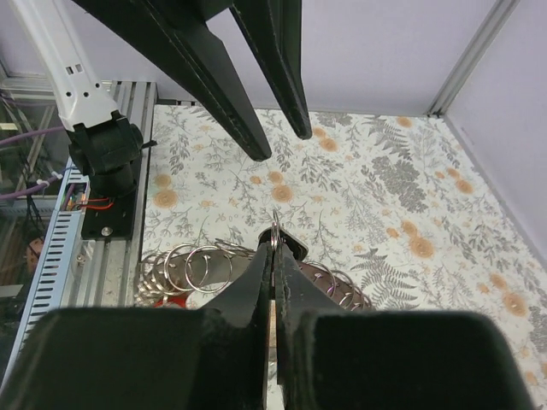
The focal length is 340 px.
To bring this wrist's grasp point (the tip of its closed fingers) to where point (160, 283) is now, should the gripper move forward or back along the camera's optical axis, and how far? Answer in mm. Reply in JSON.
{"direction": "forward", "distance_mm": 313}

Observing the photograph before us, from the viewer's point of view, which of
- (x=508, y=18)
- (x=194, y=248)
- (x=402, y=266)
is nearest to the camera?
(x=194, y=248)

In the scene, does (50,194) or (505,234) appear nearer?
(50,194)

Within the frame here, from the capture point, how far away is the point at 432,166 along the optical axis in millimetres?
731

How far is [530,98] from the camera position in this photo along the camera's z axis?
0.66 meters

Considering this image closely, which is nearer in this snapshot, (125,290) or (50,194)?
(125,290)

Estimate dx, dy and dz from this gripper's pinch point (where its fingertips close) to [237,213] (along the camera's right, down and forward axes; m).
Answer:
(-0.066, -0.011, 0.416)

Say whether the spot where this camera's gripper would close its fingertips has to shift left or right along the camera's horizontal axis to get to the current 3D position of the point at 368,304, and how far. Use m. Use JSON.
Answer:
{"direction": "right", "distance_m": 0.138}

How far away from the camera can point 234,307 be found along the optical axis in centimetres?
8.0

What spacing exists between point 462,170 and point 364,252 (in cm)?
35.9

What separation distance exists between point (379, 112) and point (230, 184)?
1.670 feet

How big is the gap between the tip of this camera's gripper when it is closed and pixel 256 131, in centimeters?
5.6

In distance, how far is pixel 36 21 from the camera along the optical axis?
0.35m

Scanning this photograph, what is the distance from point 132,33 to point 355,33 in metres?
0.71

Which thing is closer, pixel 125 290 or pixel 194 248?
pixel 125 290

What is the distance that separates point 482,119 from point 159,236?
29.84 inches

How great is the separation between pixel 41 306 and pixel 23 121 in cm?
43.9

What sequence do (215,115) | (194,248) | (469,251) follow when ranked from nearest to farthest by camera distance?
(215,115), (194,248), (469,251)

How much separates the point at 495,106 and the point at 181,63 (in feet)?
2.72

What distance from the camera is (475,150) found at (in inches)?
31.35

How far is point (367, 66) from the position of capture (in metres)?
0.78

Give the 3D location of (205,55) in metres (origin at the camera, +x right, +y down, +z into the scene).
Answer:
(-0.028, -0.061, 0.133)

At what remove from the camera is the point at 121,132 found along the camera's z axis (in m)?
0.44

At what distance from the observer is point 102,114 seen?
42.1cm

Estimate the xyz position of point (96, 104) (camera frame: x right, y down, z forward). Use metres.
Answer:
(-0.224, -0.130, 0.412)

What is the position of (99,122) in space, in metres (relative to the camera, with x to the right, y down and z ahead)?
(-0.225, -0.110, 0.421)

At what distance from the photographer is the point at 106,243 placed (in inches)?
19.39
